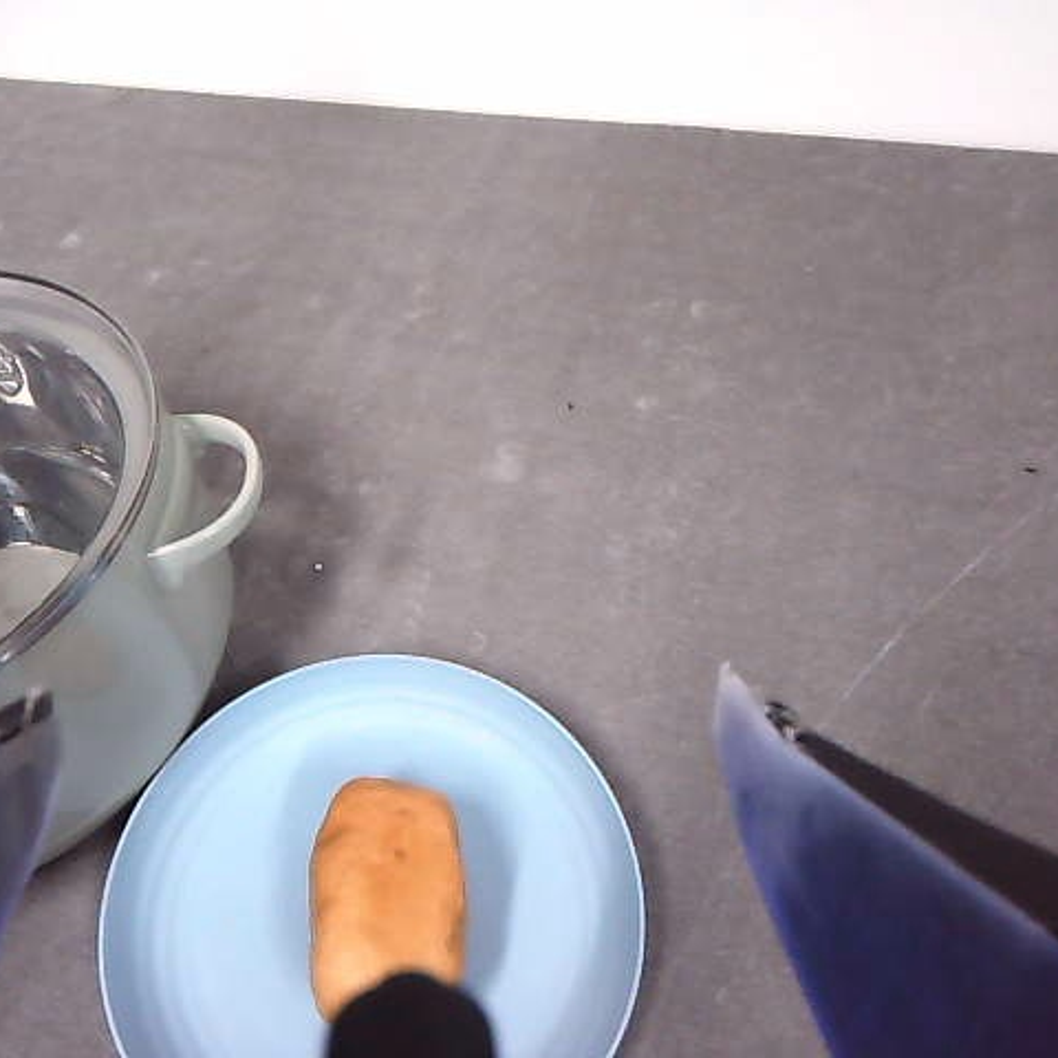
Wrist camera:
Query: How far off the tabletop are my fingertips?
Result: about 27.5 cm
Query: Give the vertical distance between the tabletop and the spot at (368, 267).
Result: about 0.0 cm
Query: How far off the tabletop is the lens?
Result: about 39.5 cm
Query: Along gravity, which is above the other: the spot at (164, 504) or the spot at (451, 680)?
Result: the spot at (164, 504)
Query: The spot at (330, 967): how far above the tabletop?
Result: about 5.6 cm
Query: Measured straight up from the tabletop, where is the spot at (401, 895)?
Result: about 5.7 cm
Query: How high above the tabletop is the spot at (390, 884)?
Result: about 5.8 cm
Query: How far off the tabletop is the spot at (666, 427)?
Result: about 0.0 cm
